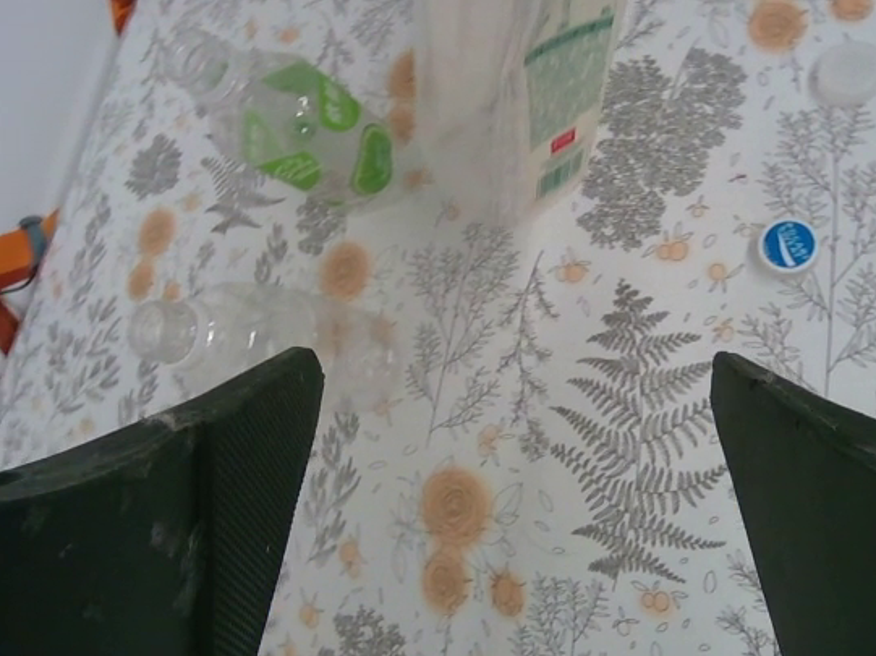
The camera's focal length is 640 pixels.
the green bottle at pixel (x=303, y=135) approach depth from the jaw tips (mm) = 198
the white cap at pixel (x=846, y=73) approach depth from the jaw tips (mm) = 222
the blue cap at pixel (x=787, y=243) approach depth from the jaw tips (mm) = 140
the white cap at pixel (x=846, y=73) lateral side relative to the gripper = right
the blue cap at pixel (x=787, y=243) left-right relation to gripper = right
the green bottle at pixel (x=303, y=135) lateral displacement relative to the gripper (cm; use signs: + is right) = -11
